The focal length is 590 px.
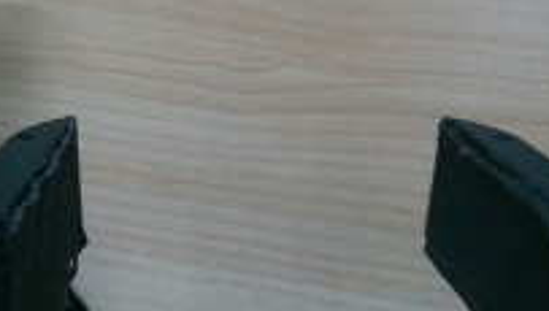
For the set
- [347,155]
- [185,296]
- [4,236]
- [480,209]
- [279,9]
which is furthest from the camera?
[279,9]

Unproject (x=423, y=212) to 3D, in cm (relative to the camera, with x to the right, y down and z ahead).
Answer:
(4.1, 1.6, 17.3)

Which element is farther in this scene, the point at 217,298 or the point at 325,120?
the point at 325,120

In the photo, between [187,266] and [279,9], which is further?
[279,9]

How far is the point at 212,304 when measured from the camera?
6.06 inches

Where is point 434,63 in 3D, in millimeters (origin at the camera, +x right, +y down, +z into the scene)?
(54, -32, 206)

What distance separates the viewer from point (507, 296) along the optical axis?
8.6 cm

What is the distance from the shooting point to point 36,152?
0.084 metres

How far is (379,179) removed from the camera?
0.179 metres

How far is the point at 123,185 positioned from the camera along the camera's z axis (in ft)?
0.568

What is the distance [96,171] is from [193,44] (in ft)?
0.199

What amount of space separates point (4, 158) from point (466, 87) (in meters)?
0.158

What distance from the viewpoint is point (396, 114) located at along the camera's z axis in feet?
0.632

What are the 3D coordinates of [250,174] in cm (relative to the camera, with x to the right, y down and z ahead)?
(-0.8, 0.5, 17.7)

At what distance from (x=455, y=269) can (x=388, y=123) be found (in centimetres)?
9.6

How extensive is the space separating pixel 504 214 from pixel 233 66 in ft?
0.433

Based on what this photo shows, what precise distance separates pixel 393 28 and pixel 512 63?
41 millimetres

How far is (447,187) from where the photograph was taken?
0.100 meters

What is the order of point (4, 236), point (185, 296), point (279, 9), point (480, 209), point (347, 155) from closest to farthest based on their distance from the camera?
point (4, 236) → point (480, 209) → point (185, 296) → point (347, 155) → point (279, 9)

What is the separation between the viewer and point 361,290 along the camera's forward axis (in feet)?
0.520

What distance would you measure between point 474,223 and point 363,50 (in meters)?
0.125

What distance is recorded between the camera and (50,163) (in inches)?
3.31

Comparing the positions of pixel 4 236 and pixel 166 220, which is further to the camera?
pixel 166 220
